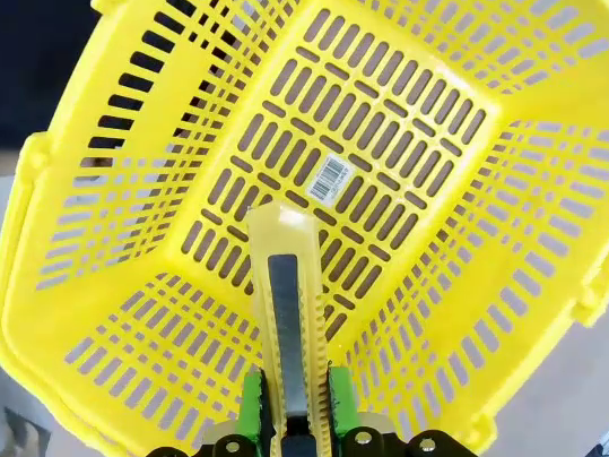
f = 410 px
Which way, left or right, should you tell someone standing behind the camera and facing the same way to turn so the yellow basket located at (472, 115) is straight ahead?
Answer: right
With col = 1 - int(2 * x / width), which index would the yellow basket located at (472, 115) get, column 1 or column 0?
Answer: column 0
